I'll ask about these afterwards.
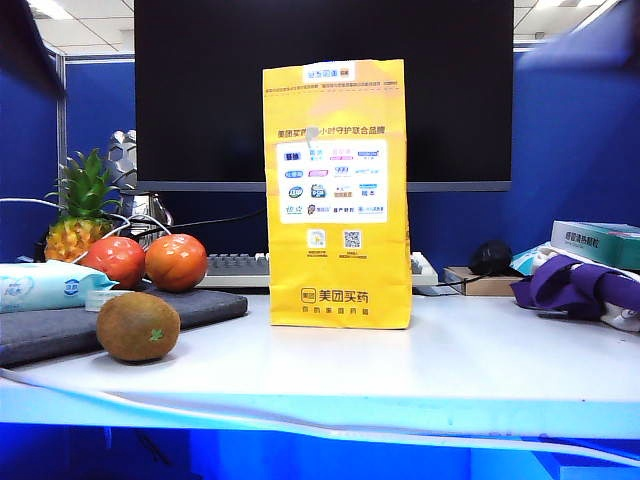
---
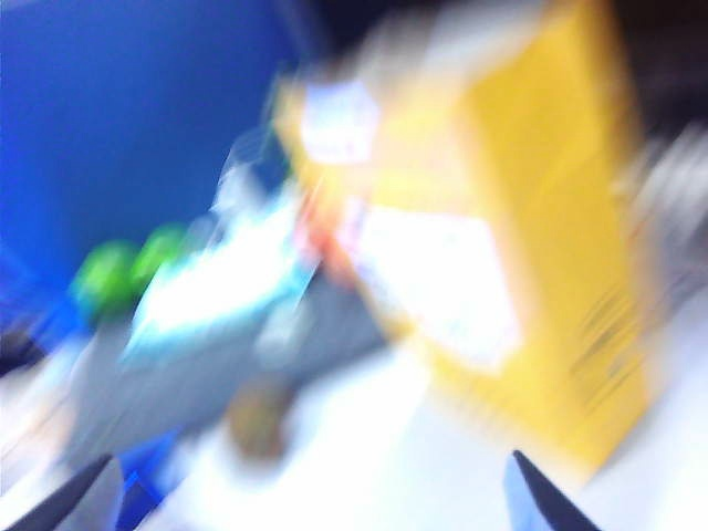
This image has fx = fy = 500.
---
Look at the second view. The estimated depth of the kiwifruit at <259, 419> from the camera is 16.1in.
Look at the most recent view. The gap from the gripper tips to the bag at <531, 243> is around 6.5in.
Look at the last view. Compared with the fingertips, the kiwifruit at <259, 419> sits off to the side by 3.0in to the left.
